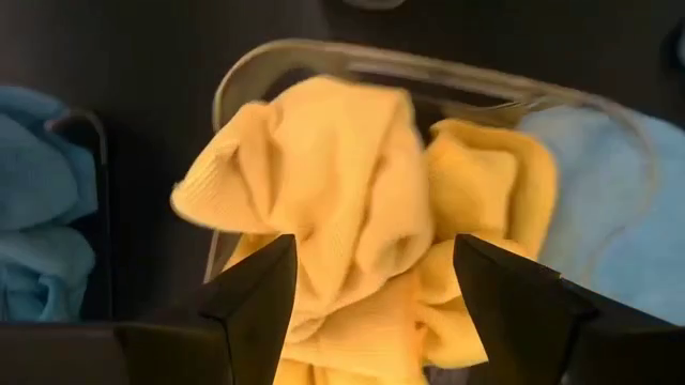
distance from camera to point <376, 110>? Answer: Close to 13.9 centimeters.
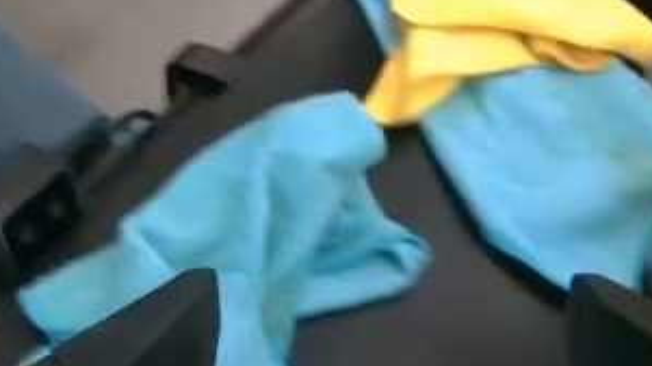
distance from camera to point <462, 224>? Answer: Close to 38.4 centimeters.
